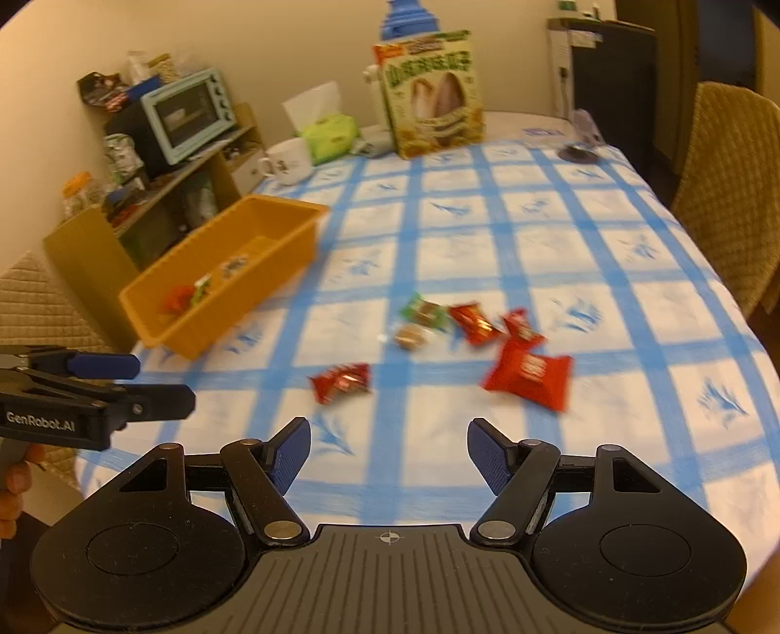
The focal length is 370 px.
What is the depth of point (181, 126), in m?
1.00
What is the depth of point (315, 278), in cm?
43.8
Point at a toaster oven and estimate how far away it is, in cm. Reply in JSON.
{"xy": [187, 114], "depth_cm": 102.6}
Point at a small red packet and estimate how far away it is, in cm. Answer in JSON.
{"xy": [341, 381], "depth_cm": 30.5}
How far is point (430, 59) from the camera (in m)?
0.52
